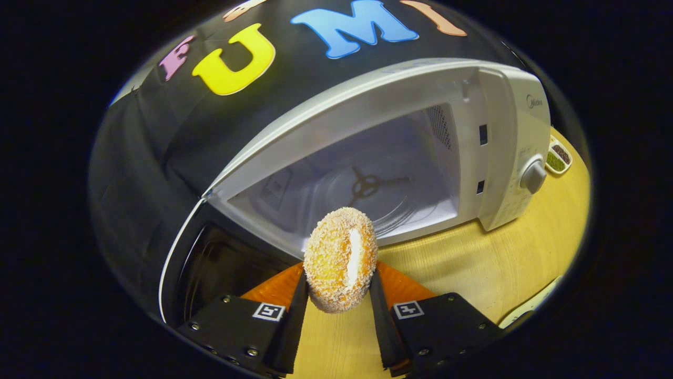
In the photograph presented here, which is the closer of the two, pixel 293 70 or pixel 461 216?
pixel 461 216

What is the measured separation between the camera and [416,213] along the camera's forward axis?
231mm

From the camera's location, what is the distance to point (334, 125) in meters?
0.109

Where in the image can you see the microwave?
[494, 158]

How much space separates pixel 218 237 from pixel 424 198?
30.3cm

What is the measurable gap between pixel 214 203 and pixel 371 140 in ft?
1.198

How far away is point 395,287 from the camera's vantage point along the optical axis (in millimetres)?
89

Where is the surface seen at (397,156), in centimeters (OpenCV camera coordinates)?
(13.5, -9.5, 35.1)

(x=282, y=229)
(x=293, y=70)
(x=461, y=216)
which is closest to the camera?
(x=461, y=216)

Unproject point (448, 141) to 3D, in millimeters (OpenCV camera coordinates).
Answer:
(110, -58, 132)

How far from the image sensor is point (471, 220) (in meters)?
0.197

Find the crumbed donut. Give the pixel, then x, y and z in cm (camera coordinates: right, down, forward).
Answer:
(340,258), at (0.2, 5.1, 10.7)

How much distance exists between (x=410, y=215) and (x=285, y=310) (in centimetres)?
22.0

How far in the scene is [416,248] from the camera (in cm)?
22.7

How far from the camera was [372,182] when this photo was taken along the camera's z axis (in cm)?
33.0

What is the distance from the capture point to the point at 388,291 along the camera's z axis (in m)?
0.085

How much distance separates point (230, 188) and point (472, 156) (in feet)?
0.834

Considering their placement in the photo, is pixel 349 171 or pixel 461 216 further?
pixel 349 171

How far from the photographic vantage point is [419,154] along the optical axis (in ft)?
1.051
